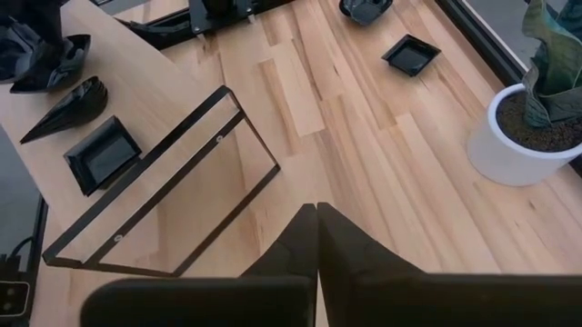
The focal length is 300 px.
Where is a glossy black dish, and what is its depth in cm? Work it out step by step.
Pixel: (105, 153)
Endpoints: (76, 178), (130, 135)
Span in the image = sqrt((130 - 76)^2 + (178 - 135)^2) = 69 px
Real span ≈ 6.2 cm
Depth = focal length * real span / span in the image = 300 * 6.2 / 69 = 27.0 cm
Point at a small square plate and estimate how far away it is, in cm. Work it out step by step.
Pixel: (411, 54)
Endpoints: (397, 67), (423, 42)
Span in the image = sqrt((423 - 397)^2 + (67 - 42)^2) = 36 px
Real span ≈ 5.6 cm
Depth = focal length * real span / span in the image = 300 * 5.6 / 36 = 46.7 cm
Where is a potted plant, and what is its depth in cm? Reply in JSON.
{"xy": [526, 140], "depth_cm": 29.7}
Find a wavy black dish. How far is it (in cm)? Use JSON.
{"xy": [79, 108], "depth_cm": 31.1}
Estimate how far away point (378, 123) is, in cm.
41.9
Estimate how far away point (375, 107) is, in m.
0.432
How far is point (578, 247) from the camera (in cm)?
30.6
